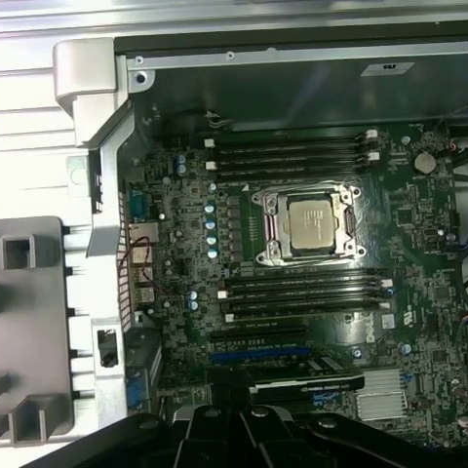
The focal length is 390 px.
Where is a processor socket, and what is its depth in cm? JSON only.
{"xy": [308, 218], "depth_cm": 35.3}
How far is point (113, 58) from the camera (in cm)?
20.9
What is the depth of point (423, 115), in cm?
35.3
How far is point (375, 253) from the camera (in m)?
0.360
